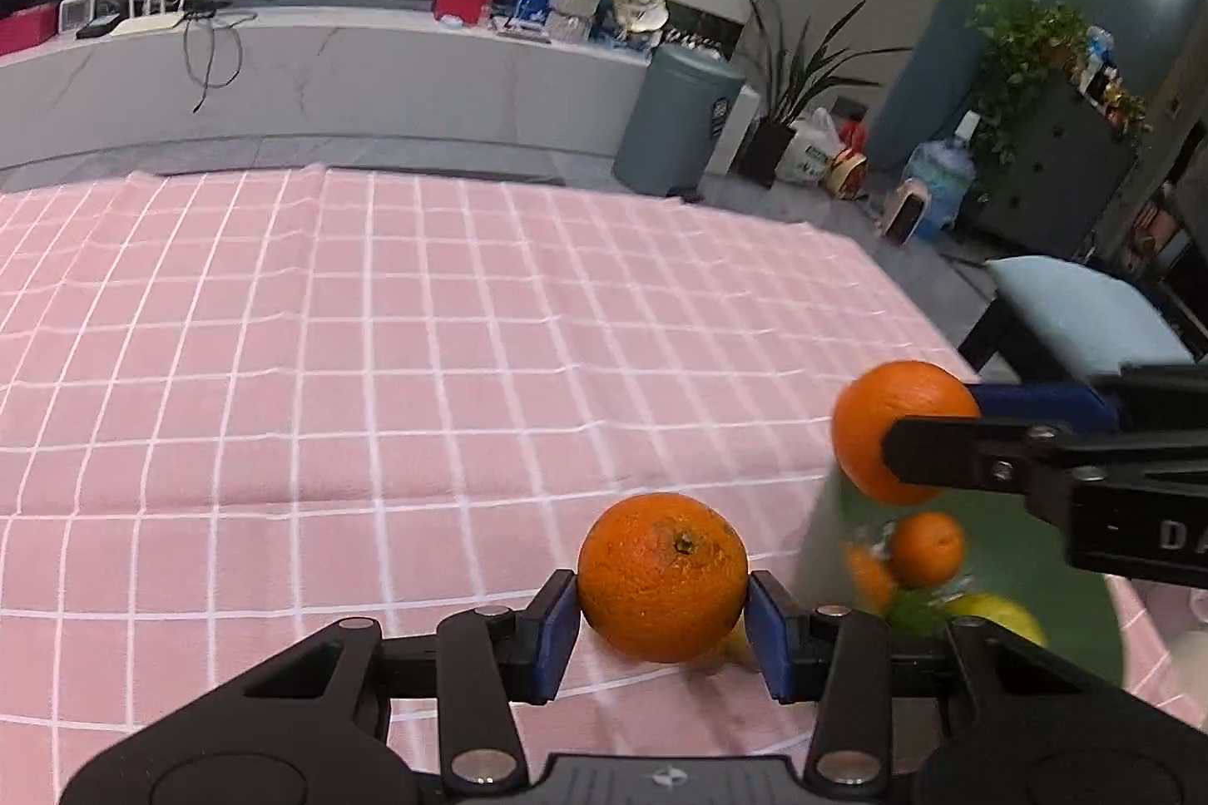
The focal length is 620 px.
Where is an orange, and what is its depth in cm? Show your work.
Location: (663, 567)
Opposite edges: (577, 577), (746, 577)
Size in the image = 746 - 577 = 169 px
Physical size ≈ 3.9 cm
Distance from the camera = focal length × physical size / size in the image = 620 × 3.9 / 169 = 14.3 cm
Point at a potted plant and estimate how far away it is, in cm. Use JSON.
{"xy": [792, 76], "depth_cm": 177.2}
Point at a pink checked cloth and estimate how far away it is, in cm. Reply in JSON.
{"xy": [289, 402], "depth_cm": 26.8}
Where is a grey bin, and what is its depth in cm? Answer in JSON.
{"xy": [686, 98], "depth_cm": 140.3}
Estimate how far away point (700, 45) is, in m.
1.701
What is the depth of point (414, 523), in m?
0.254
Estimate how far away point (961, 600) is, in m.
0.281
